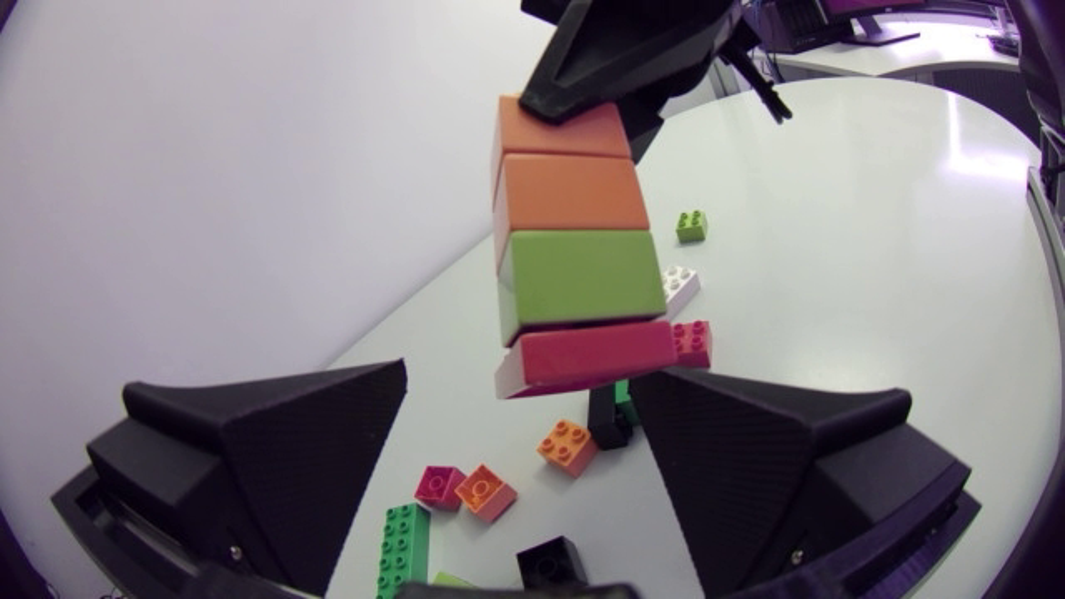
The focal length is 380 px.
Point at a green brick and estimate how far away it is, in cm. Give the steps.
Position in the image: (578, 275)
Edges: (566, 230), (584, 322)
Span in pixels = sqrt((584 - 566)^2 + (322 - 230)^2) = 94 px
True span ≈ 1.8 cm
Depth = focal length * true span / span in pixels = 380 * 1.8 / 94 = 7.3 cm
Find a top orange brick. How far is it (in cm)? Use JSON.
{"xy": [589, 135], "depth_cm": 8.6}
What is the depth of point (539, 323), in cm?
6.8
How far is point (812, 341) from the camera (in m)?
0.21
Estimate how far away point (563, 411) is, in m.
0.29
